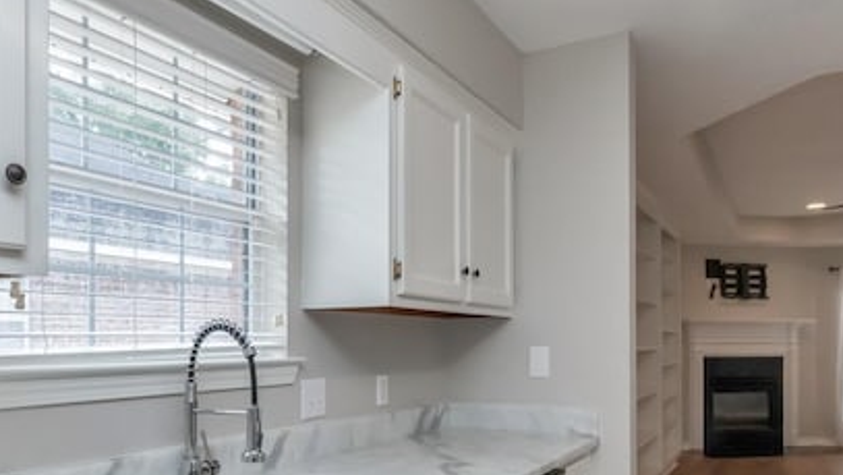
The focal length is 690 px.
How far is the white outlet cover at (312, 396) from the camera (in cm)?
217.0
